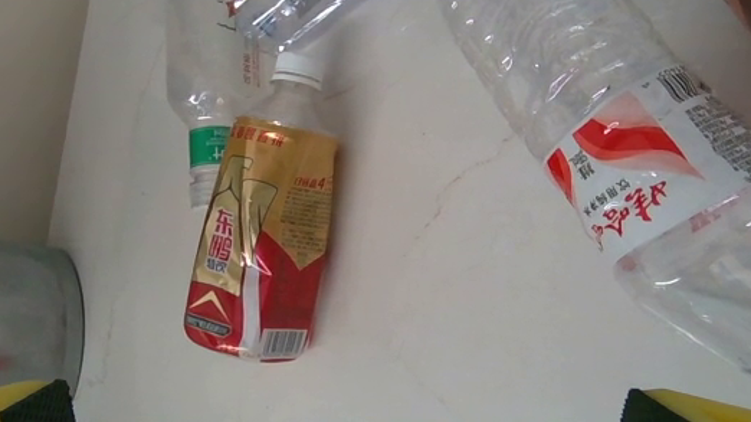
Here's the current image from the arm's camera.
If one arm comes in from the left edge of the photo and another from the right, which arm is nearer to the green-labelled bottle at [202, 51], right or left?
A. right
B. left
B

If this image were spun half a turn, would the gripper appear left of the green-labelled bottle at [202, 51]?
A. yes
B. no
A

